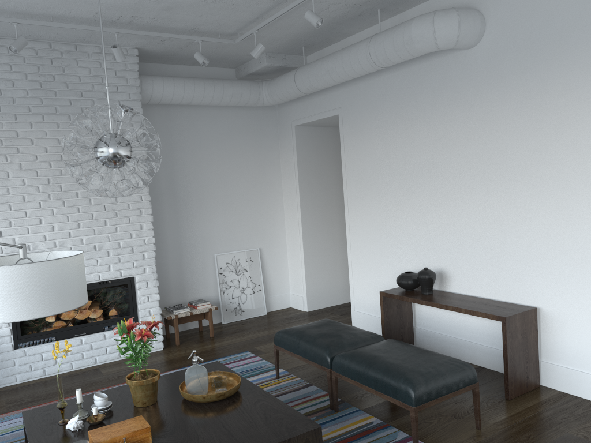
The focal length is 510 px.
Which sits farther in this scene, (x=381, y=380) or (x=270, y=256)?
(x=270, y=256)

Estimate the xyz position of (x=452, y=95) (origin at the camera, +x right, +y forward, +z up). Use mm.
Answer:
(1358, 4420, 1089)

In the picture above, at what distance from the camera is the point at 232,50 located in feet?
18.7

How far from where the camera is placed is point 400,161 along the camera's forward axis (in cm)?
503

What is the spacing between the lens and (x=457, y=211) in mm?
4499

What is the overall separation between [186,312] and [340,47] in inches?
135

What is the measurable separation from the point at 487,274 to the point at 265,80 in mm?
3575

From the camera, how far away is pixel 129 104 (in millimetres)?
5300

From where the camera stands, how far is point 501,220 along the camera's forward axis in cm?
413

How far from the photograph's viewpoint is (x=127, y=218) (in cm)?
531

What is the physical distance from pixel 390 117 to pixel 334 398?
109 inches

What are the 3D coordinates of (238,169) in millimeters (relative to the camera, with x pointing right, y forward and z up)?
(-737, 6632, 677)

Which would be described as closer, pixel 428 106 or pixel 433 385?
pixel 433 385

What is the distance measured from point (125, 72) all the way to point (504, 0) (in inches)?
142

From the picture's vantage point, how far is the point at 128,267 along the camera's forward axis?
5333 millimetres

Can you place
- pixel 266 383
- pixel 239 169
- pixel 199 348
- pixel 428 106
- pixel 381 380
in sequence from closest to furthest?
1. pixel 381 380
2. pixel 266 383
3. pixel 428 106
4. pixel 199 348
5. pixel 239 169

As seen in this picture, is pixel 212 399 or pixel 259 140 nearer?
pixel 212 399

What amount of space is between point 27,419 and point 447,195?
3612 millimetres

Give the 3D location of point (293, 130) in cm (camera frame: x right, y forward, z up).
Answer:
(-3, 663, 118)

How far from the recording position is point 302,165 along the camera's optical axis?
6.68 m

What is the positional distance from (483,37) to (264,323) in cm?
402

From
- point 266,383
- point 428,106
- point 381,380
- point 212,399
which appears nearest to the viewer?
point 212,399

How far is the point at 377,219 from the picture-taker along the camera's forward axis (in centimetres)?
541
